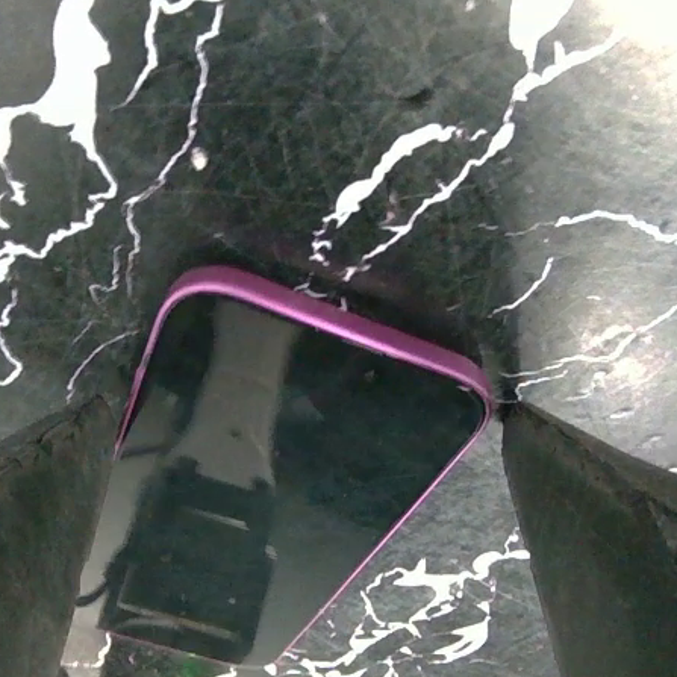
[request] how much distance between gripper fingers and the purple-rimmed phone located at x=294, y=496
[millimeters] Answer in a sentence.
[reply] The gap from the gripper tips to the purple-rimmed phone located at x=294, y=496 is around 25 millimeters.
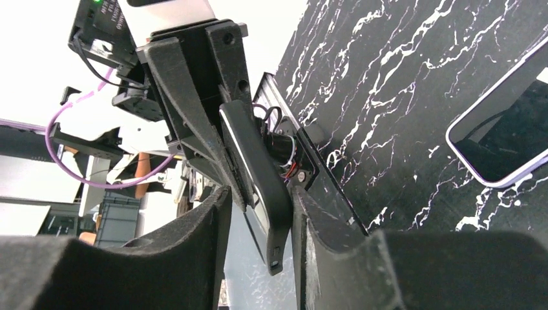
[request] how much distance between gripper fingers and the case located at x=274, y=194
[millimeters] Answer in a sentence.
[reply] The gap from the gripper tips to the case located at x=274, y=194 is around 12 millimeters.
